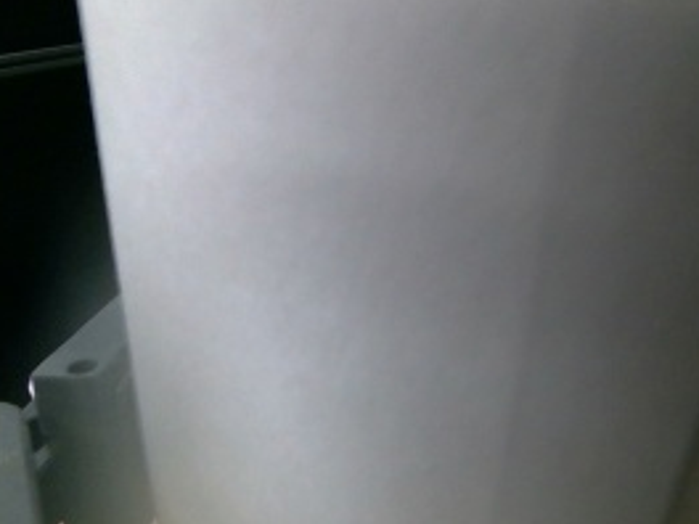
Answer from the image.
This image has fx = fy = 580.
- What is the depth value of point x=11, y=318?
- About 42.9 in.
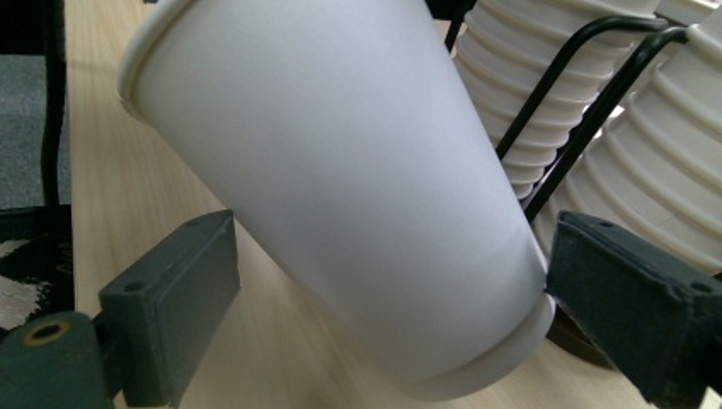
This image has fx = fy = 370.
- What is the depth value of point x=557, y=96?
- About 7.4 in.
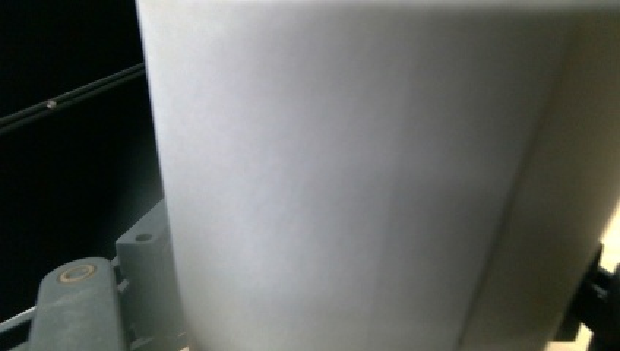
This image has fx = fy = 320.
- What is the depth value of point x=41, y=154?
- About 37.2 in.
